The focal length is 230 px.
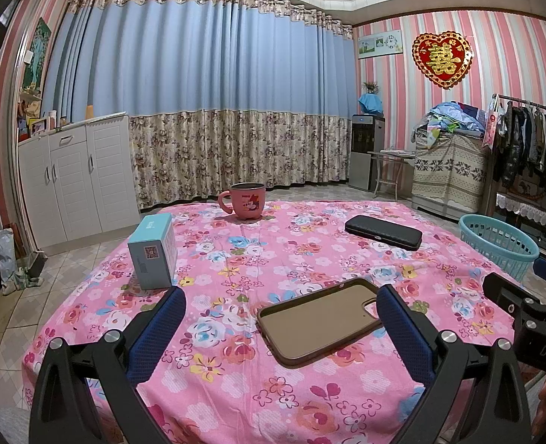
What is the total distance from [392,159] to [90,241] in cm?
320.7

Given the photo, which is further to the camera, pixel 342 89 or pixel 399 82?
pixel 342 89

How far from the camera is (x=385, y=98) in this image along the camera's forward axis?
8.485ft

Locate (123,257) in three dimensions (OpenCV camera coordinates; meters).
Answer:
(-0.256, 0.059, 0.334)

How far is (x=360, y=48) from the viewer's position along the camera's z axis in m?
2.602

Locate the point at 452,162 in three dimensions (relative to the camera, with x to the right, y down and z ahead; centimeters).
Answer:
(170.2, -57.1, 167.1)

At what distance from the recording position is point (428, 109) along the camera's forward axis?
209.5cm

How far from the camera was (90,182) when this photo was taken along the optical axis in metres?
1.259

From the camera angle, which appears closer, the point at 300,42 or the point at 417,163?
the point at 417,163

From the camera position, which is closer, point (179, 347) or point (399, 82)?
point (179, 347)

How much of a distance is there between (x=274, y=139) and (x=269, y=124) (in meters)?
0.187

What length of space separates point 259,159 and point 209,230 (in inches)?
90.20

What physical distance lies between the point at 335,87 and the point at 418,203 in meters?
1.885

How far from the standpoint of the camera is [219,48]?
1906 mm

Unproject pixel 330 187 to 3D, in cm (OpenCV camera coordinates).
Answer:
(76.8, -46.7, 304.2)

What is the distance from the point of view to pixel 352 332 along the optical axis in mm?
200

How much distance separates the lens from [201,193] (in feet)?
7.866

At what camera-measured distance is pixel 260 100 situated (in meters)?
2.377

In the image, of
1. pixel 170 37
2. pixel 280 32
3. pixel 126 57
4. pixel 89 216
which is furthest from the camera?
pixel 280 32

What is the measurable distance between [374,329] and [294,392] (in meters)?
0.107

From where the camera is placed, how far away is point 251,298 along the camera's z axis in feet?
0.839

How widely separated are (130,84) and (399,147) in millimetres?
3199

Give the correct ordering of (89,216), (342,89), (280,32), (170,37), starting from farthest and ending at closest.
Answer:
(342,89), (280,32), (170,37), (89,216)
